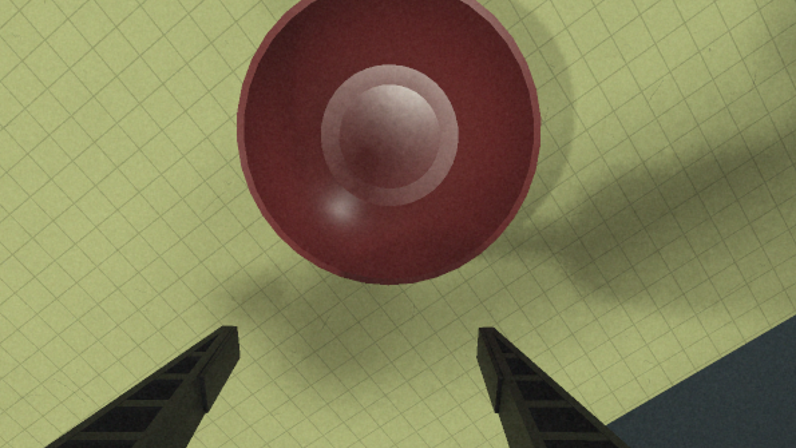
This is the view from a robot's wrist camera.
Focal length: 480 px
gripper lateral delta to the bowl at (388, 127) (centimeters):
right by 1.0
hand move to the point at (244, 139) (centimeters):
left by 4.9, up by 6.3, forward by 5.7
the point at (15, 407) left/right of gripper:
left
